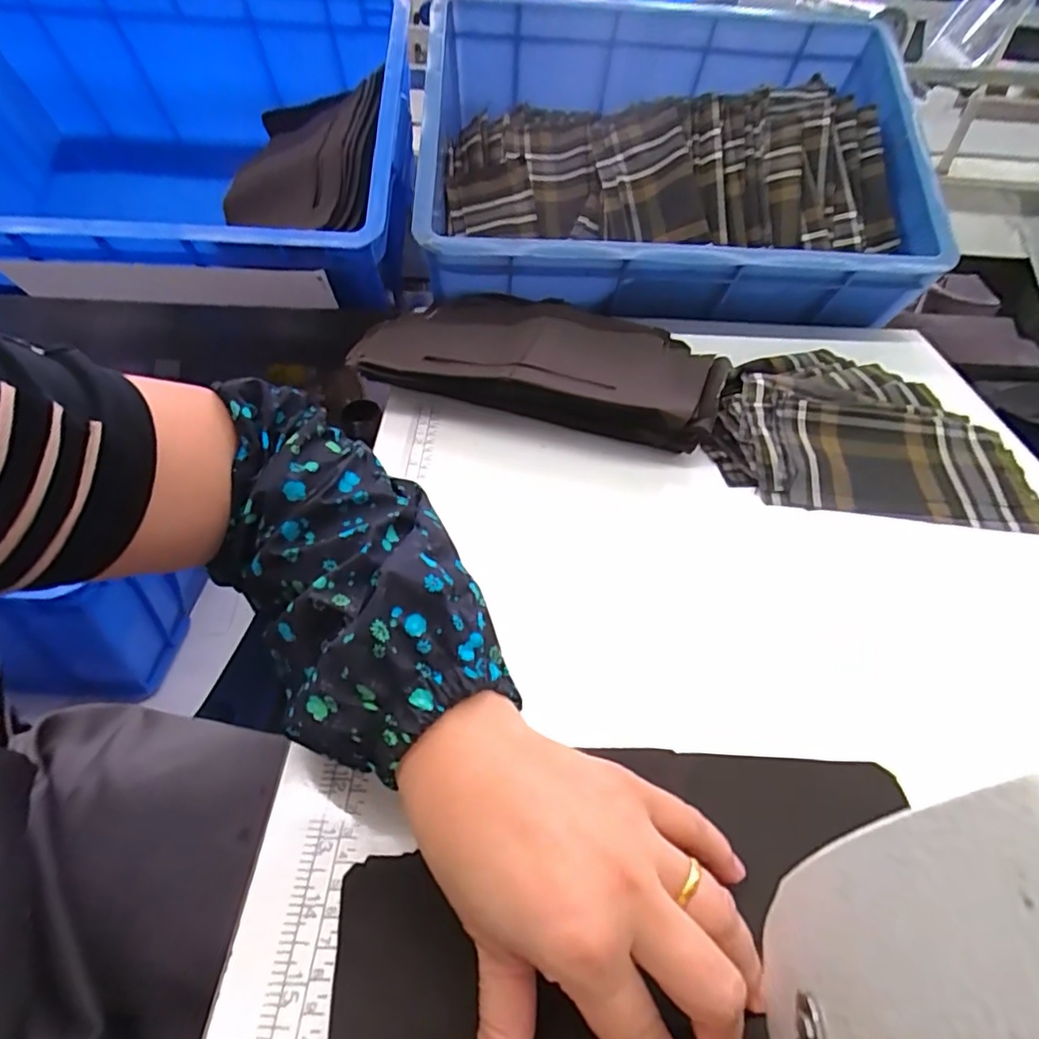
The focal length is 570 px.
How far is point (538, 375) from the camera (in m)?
0.489
